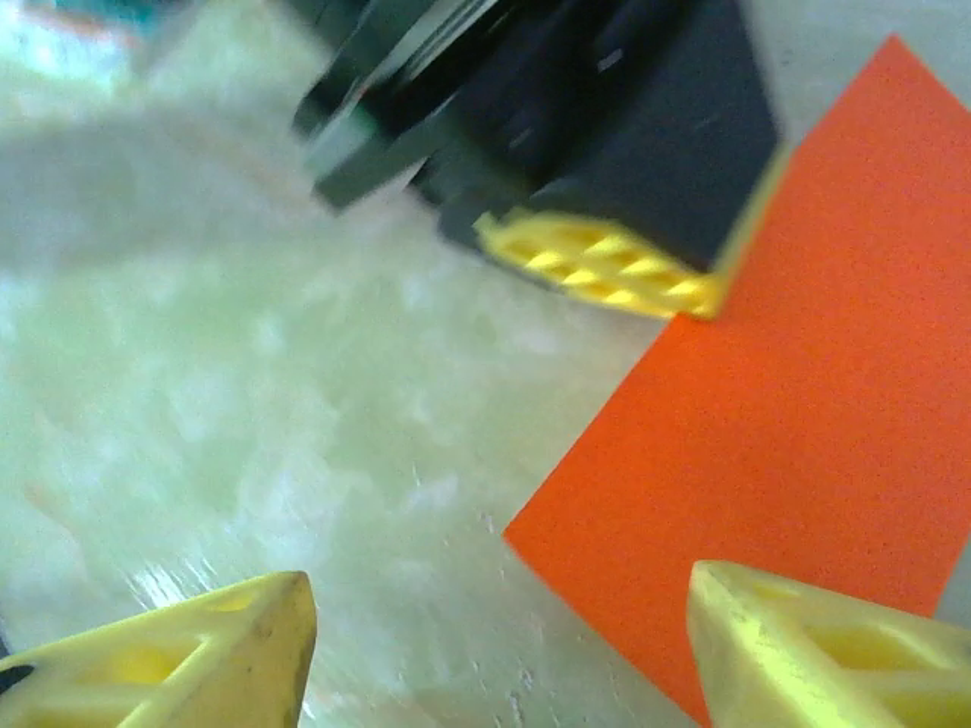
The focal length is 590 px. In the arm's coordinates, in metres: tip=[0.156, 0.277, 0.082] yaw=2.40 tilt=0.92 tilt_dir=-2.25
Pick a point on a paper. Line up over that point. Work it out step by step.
Paper: at (804, 378)
Going straight down, the gripper lands at: (523, 628)
Offset right in the image ≈ 0.075 m
Offset up in the image ≈ 0.054 m
Image right, in the arm's axes = (cos(yaw), sin(yaw)) = (cos(2.40), sin(2.40)) = (-0.737, 0.675)
Image up, in the arm's axes = (-sin(yaw), cos(yaw)) = (-0.675, -0.737)
Move = offset right × image right + offset up × image up = 0.075 × (-0.737, 0.675) + 0.054 × (-0.675, -0.737) = (-0.092, 0.011) m
Goal = tip + move = (0.156, 0.277) + (-0.092, 0.011) = (0.064, 0.288) m
Distance to move = √((-0.092)² + 0.011²) = 0.093 m
Lined up before moving (within 0.02 m)? 0.093 ≥ 0.02, so no
